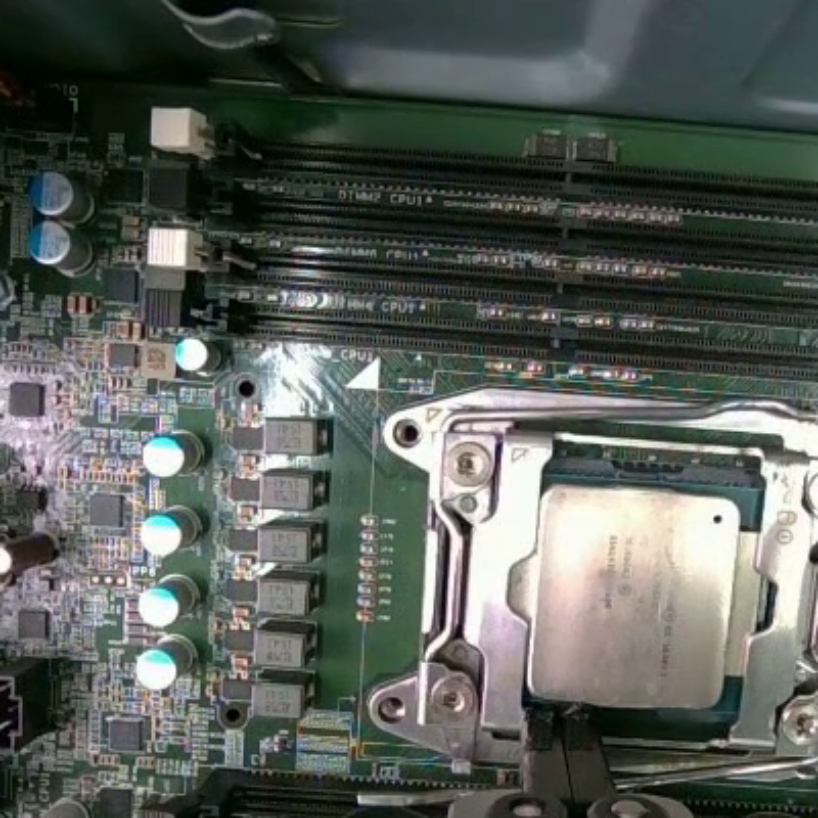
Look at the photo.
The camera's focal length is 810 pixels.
### Find the cpu. Give the pixel, then the depth in metres.
<655, 594>, 0.156 meters

### Does this frame include the green motherboard? (yes/no)
Yes.

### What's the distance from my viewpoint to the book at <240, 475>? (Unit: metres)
I can't see the book here.

